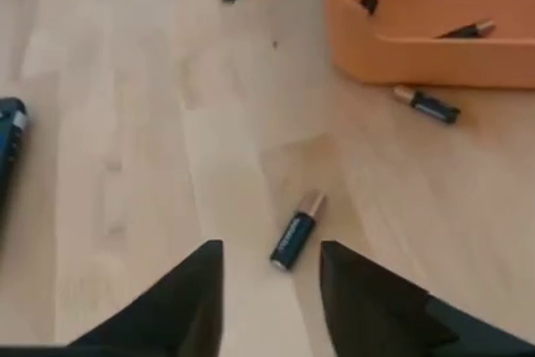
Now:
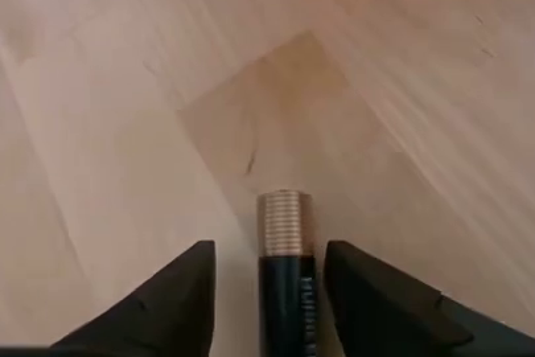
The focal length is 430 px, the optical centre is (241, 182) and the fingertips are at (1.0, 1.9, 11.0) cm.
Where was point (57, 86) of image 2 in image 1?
[204, 126]
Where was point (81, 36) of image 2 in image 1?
[221, 106]
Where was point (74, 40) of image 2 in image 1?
[218, 107]
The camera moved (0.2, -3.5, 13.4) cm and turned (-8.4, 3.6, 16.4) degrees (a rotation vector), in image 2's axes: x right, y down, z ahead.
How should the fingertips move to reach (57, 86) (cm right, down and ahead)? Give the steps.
Match in image 1: (204, 126)
Lens distortion: small
Without the rotation = (204, 126) rotated by (8.4, -3.6, -16.4) degrees = (151, 78)
Disparity in x = 151 − 57 = 94 px
Pixels from centre = 151 − 241 = -90 px
Depth = (focal length × move right − pixels from centre × move ahead) ÷ disparity = (430 × 0.2 − (-90) × 13.4) ÷ 94 = (86 − (-1206)) ÷ 94 = 1292 ÷ 94 = 13.7 cm
Right of the camera = (x − centre x) × depth ÷ focal length = (57 − 241) × 13.7 ÷ 430 = -5.9 cm
Down from the camera = (y − centre y) × depth ÷ focal length = (86 − 182) × 13.7 ÷ 430 = -3.1 cm
From the fingertips = (right, down, depth) − fingertips = (-5.9, -3.1, 13.7) − (1.0, 1.9, 11.0) = (-6.9, -5.0, 2.7) cm
Would closing now pinch that exact spot? no
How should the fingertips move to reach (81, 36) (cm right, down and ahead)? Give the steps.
Match in image 1: (221, 106)
Lens distortion: small
Without the rotation = (221, 106) rotated by (8.4, -3.6, -16.4) degrees = (162, 52)
Disparity in x = 162 − 81 = 81 px
Pixels from centre = 162 − 241 = -79 px
Depth = (focal length × move right − pixels from centre × move ahead) ÷ disparity = (430 × 0.2 − (-79) × 13.4) ÷ 81 = (86 − (-1058.6)) ÷ 81 = 1144.6 ÷ 81 = 14.1 cm
Right of the camera = (x − centre x) × depth ÷ focal length = (81 − 241) × 14.1 ÷ 430 = -5.2 cm
Down from the camera = (y − centre y) × depth ÷ focal length = (36 − 182) × 14.1 ÷ 430 = -4.8 cm
From the fingertips = (right, down, depth) − fingertips = (-5.2, -4.8, 14.1) − (1.0, 1.9, 11.0) = (-6.2, -6.7, 3.1) cm
Would closing now pinch that exact spot? no
